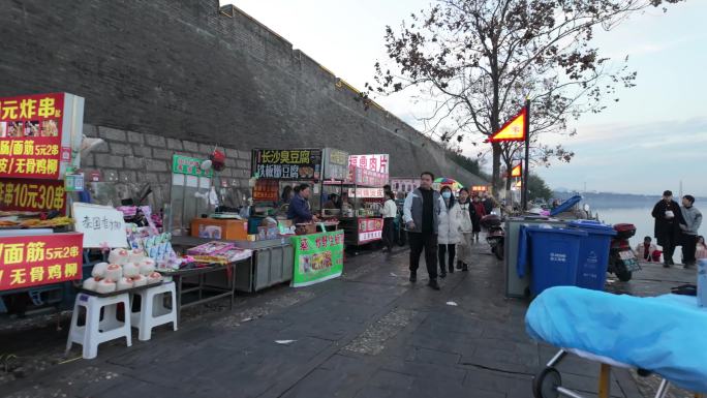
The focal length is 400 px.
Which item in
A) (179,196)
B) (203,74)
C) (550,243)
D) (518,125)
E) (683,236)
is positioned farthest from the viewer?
(203,74)

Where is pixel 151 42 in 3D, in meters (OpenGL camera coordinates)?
(-5.30, 4.10, -10.47)

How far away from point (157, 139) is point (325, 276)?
6.05 metres

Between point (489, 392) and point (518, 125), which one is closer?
point (489, 392)

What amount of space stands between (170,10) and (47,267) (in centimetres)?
1009

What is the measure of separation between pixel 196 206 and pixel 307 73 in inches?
529

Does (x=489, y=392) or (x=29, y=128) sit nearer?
(x=489, y=392)

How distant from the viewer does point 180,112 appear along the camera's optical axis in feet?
36.6

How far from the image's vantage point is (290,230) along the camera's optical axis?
7.05 m

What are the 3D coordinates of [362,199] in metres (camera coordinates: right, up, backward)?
(0.35, 0.00, -15.67)

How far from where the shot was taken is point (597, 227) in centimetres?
584

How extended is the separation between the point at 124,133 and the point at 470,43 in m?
10.8

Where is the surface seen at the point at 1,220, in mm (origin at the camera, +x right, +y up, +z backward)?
(-3385, -209, -3836)

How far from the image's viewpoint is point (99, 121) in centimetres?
873

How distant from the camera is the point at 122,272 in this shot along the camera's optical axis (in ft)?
13.2

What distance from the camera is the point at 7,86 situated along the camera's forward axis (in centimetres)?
710

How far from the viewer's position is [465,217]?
29.0 feet

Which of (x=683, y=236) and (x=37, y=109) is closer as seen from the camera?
(x=37, y=109)

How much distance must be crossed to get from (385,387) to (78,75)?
8.89 meters

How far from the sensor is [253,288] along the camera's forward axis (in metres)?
6.14

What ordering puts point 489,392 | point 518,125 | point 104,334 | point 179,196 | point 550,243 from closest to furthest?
point 489,392
point 104,334
point 550,243
point 179,196
point 518,125

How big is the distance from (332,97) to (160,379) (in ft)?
65.4

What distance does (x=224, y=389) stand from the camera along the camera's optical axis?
10.6 feet
